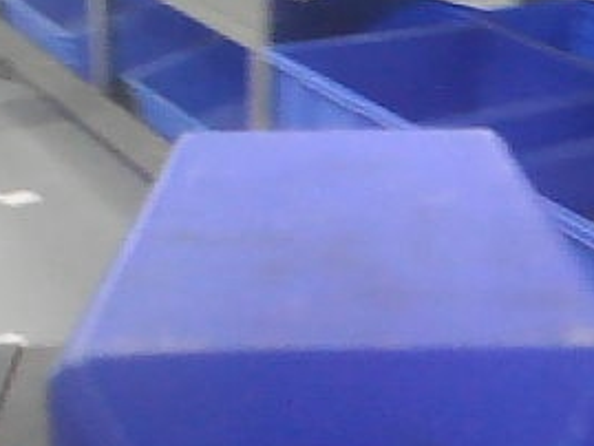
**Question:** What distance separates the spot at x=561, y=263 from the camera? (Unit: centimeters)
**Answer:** About 9.1 cm.

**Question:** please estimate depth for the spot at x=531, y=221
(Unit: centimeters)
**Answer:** The depth is 9.8 cm.

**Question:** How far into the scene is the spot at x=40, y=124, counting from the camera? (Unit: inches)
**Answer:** Close to 102.4 in.

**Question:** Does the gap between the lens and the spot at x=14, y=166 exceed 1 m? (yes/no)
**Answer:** yes

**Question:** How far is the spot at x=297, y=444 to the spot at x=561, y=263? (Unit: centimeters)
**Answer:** Close to 2.9 cm.

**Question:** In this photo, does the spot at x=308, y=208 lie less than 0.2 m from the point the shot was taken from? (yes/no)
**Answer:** yes

